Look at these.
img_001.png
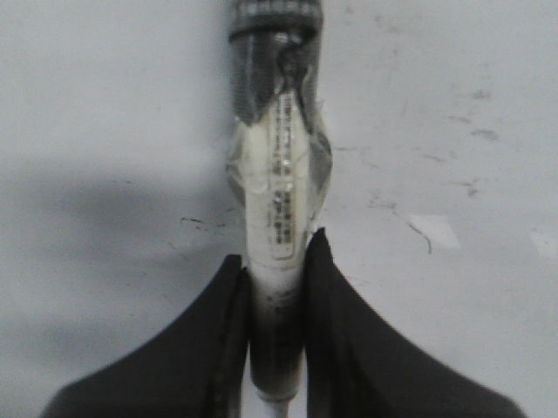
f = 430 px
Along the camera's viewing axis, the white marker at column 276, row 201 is 10.2 centimetres out.
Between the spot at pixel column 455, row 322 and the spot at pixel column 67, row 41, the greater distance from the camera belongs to the spot at pixel column 455, row 322.
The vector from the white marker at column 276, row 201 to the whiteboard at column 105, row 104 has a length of 6.0 centimetres.
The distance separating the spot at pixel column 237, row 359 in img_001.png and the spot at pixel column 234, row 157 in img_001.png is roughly 4.6 centimetres.
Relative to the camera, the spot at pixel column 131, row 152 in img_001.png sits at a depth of 13.0 centimetres.
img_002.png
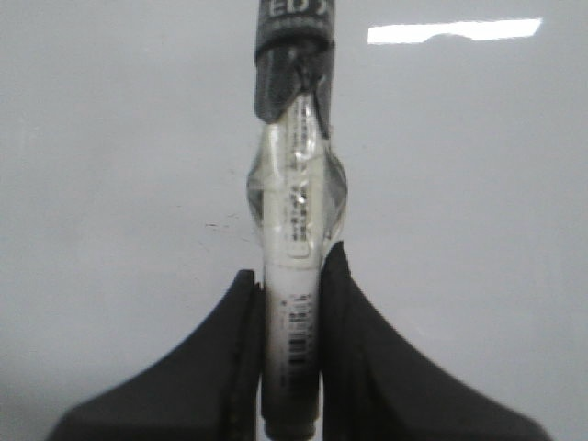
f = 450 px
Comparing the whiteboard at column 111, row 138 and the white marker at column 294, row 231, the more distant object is the whiteboard.
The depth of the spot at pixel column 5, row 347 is 32.0 centimetres.
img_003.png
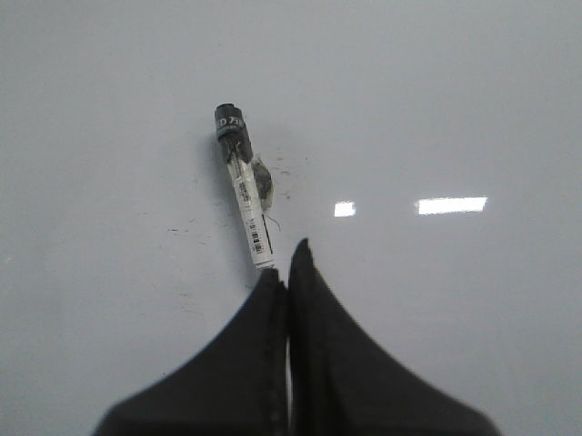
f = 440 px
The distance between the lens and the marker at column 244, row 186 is 29.9 centimetres.
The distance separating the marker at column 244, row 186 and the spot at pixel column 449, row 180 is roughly 14.8 centimetres.
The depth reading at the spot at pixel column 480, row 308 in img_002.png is 29.1 centimetres.
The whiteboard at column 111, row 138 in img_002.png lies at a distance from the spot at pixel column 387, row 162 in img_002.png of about 16.9 centimetres.
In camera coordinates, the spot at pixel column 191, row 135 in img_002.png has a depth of 27.4 centimetres.
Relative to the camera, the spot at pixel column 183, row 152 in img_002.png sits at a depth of 27.7 centimetres.
